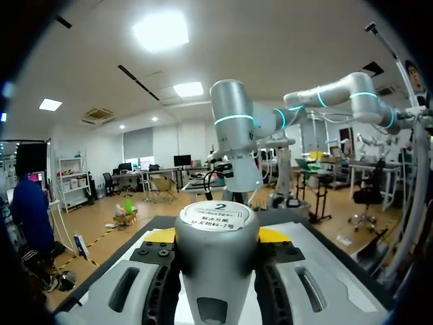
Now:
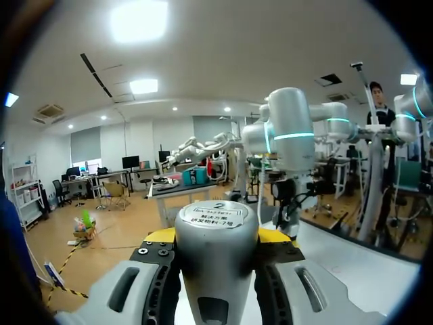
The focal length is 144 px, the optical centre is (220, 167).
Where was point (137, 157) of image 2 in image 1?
[189, 156]
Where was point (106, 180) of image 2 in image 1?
[157, 176]
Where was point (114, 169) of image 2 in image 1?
[166, 166]
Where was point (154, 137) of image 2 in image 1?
[206, 137]
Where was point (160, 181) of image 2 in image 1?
[197, 176]
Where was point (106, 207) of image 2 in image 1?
[152, 200]
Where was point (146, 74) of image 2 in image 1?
[187, 78]
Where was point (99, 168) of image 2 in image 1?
[150, 165]
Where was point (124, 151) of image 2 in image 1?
[176, 150]
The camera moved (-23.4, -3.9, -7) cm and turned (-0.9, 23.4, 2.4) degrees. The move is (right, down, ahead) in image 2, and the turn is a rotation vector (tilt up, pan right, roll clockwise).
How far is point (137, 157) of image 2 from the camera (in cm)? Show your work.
Match in image 1: (189, 156)
Lens distortion: too large to triangulate
Estimated depth: about 402.6 cm
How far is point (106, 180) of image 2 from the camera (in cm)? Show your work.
Match in image 1: (157, 176)
Lens distortion: too large to triangulate
Estimated depth: about 366.9 cm
